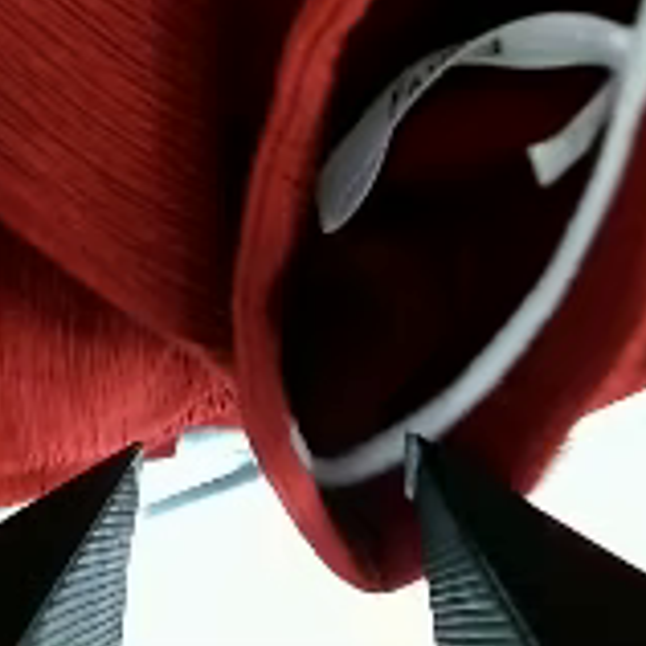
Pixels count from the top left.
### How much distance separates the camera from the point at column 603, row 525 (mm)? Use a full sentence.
In camera coordinates, the point at column 603, row 525 has a depth of 410 mm.

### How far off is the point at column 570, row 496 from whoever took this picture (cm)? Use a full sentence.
The z-distance from the camera to the point at column 570, row 496 is 39.5 cm.

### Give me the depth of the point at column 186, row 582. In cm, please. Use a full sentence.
The point at column 186, row 582 appears at a camera distance of 30.1 cm.

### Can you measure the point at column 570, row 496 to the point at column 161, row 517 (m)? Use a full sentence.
distance from the point at column 570, row 496 to the point at column 161, row 517 is roughly 0.179 m

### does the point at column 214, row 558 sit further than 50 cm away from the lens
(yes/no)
no

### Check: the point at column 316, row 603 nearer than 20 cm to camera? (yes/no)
no

